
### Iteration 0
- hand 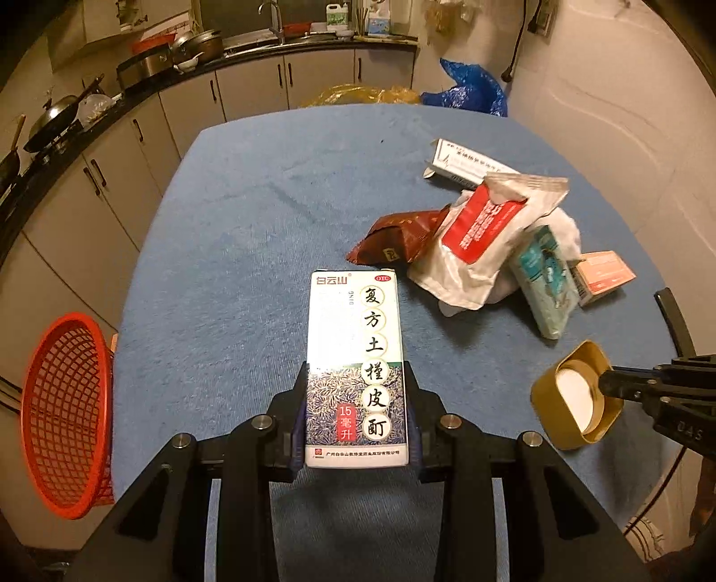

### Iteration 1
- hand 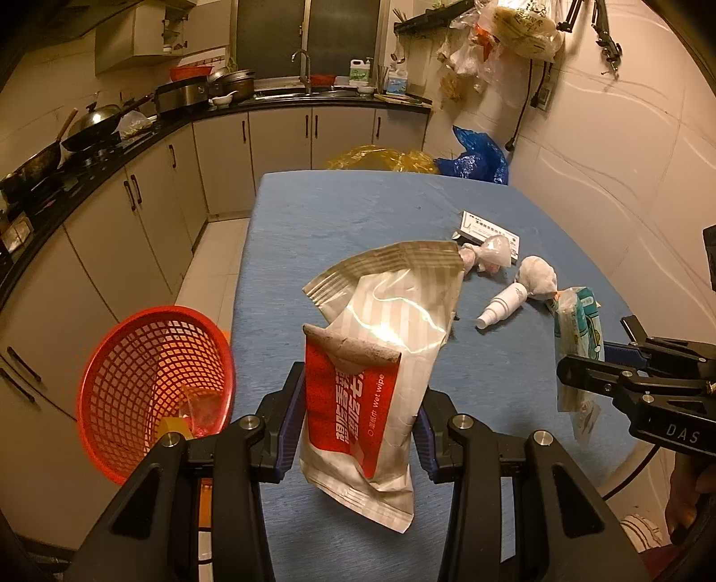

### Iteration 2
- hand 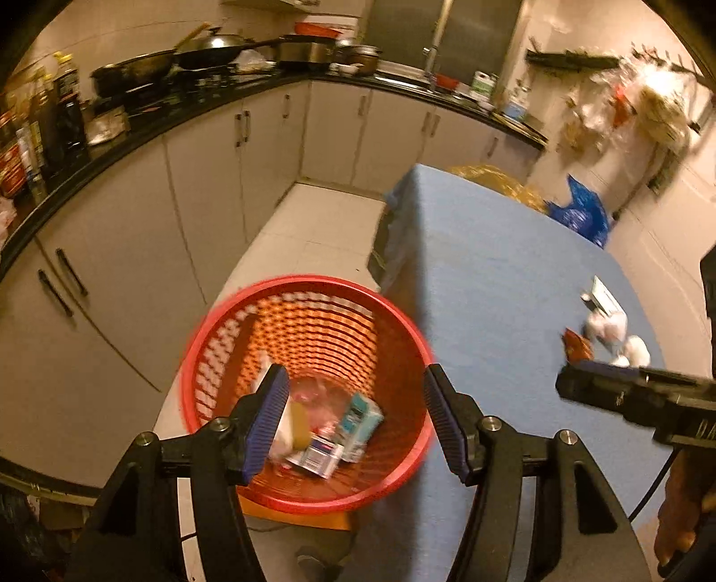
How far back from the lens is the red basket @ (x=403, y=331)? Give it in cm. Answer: 24.5 cm
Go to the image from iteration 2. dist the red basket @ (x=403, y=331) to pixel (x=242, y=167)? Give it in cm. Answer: 99.1 cm
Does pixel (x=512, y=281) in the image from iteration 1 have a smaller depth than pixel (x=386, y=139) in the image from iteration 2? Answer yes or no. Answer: Yes
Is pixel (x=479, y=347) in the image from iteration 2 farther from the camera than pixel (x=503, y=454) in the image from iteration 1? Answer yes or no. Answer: Yes
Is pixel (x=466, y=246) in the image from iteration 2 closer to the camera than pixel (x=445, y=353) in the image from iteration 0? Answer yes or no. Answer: No
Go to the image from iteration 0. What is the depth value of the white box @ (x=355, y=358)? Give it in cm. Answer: 9.5 cm
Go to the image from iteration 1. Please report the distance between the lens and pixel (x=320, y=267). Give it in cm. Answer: 34.4 cm
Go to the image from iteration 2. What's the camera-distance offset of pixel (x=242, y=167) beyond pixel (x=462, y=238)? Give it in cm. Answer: 54.6 cm
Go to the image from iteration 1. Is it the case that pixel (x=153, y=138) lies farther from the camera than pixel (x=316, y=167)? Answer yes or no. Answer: No
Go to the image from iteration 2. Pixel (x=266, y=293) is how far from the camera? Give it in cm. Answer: 25.1 cm
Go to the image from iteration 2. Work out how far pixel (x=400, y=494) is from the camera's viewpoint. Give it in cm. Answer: 17.7 cm
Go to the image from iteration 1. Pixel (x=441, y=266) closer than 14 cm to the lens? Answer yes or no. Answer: Yes
